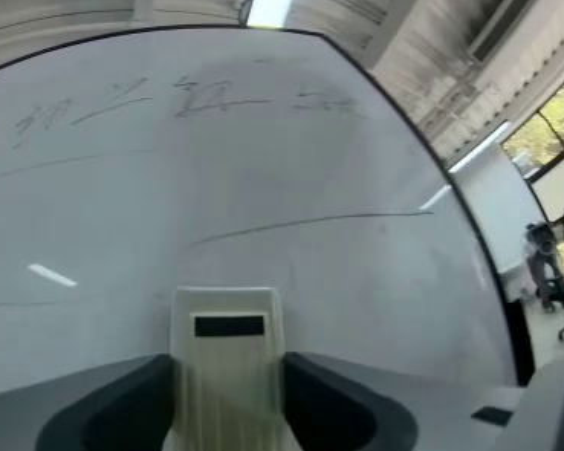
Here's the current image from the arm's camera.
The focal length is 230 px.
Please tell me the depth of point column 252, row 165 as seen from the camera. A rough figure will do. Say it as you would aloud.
Twenty-two centimetres.
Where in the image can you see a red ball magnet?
Not in the image.
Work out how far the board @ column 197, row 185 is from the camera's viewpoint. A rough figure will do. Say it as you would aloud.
Nineteen centimetres.
